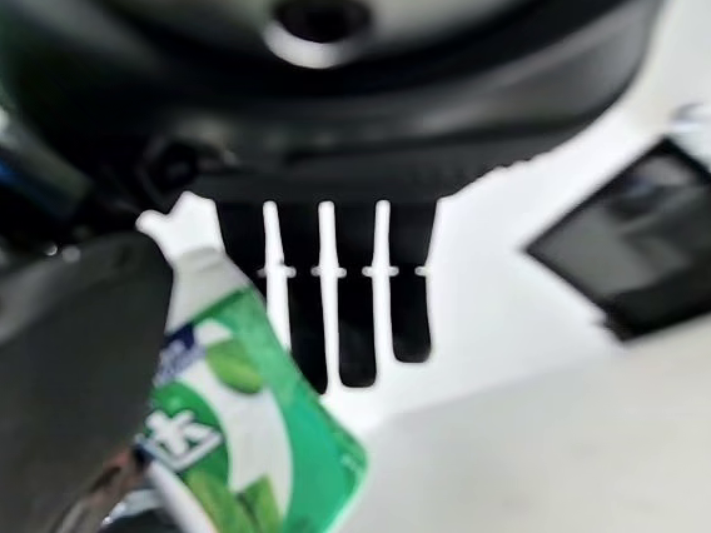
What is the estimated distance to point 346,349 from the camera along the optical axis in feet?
0.422

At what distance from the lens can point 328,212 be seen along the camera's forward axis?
12.5 centimetres

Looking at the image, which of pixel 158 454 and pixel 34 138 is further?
pixel 158 454

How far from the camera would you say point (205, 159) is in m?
0.065

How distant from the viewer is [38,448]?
0.059m

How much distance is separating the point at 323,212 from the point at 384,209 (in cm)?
2.1

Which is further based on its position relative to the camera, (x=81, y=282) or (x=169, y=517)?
(x=169, y=517)

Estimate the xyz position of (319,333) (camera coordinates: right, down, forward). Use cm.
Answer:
(-1.3, 2.4, 13.2)

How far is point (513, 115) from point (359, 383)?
0.101 meters

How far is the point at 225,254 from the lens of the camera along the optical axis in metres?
0.129

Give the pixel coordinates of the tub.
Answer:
(249,436)

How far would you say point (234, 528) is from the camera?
0.083 m

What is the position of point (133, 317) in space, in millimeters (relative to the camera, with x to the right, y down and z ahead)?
(-39, 9, 65)

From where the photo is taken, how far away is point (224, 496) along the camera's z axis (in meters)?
0.085

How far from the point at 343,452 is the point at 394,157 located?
2.85 inches

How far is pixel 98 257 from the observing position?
57 mm

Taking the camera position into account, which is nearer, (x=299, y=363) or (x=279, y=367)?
(x=279, y=367)

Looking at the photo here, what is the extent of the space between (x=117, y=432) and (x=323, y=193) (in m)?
0.063
